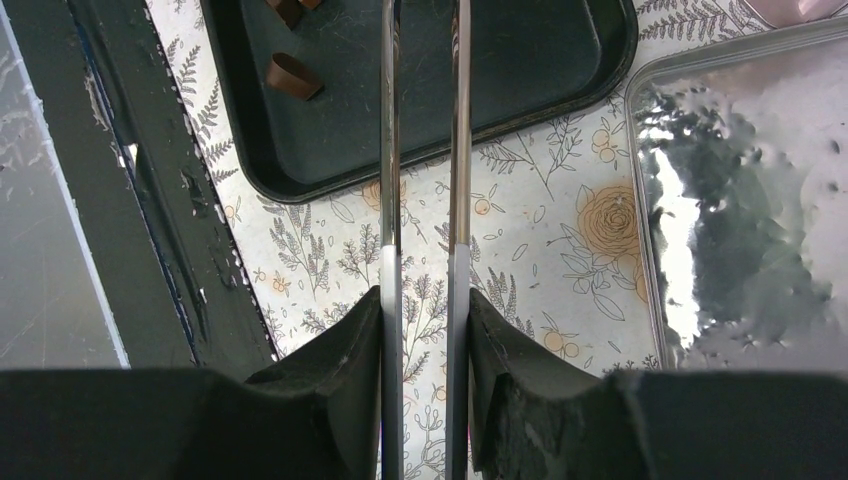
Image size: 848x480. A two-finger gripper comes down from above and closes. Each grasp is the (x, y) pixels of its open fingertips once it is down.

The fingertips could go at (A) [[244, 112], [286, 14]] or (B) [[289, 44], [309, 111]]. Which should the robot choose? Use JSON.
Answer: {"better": "B", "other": "misses"}

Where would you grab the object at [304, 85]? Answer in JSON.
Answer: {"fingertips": [[285, 111], [315, 50]]}

